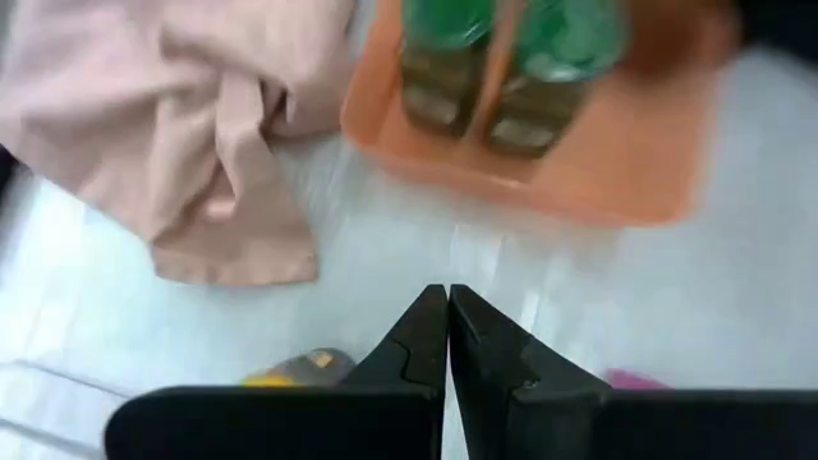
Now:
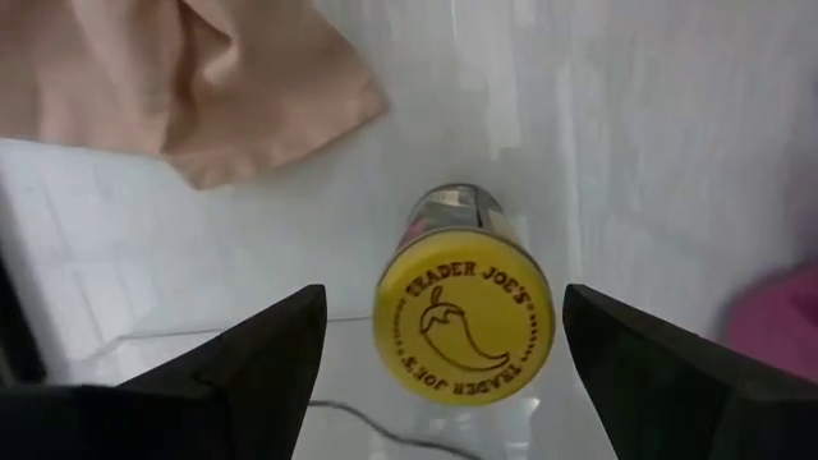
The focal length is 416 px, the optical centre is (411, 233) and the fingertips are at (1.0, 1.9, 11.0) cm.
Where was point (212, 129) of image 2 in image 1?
[192, 242]
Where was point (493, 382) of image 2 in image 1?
out of view
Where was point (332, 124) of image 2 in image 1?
[274, 273]
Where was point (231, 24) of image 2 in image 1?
[240, 189]
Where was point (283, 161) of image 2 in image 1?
[227, 282]
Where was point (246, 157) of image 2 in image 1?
[203, 269]
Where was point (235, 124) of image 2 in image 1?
[210, 245]
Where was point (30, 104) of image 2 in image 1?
[85, 169]
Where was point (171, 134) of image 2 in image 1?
[164, 234]
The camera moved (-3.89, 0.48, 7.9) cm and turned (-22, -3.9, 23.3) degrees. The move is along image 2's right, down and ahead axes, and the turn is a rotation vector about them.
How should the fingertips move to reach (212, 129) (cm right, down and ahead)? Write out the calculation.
Same point in image 1: (192, 242)
Lens distortion: small, but there's too little parallax to triangulate reliably
Depth ~ 19.0 cm
Right of the camera = (x - centre x) * depth / focal length = (212 - 411) * 19.0 / 416 = -9.1 cm
Down from the camera = (y - centre y) * depth / focal length = (129 - 233) * 19.0 / 416 = -4.8 cm
From the fingertips = (right, down, depth) - fingertips = (-9.1, -4.8, 19.0) - (1.0, 1.9, 11.0) = (-10.1, -6.7, 8.0) cm
Between the fingers? no
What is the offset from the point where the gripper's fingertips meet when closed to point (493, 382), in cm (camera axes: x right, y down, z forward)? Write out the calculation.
Same point in image 1: out of view, so can't triangulate
Depth ~ 11.7 cm
Right of the camera = (x - centre x) * depth / focal length = (493 - 411) * 11.7 / 416 = 2.3 cm
Down from the camera = (y - centre y) * depth / focal length = (382 - 233) * 11.7 / 416 = 4.2 cm
From the fingertips = (right, down, depth) - fingertips = (2.3, 4.2, 11.7) - (1.0, 1.9, 11.0) = (1.3, 2.3, 0.7) cm
Between the fingers? no
